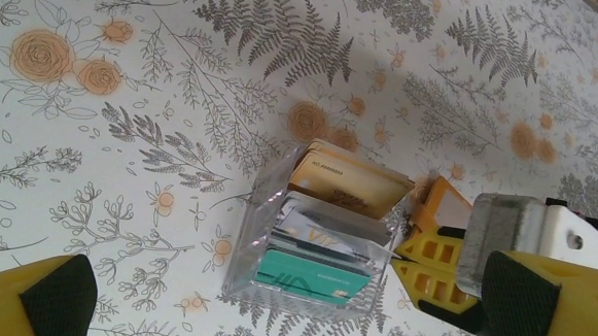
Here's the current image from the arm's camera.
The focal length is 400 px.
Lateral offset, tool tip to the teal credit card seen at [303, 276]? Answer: 1.4cm right.
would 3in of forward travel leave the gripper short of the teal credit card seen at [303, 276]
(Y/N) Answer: Y.
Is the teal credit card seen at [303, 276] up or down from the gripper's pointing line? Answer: Down.
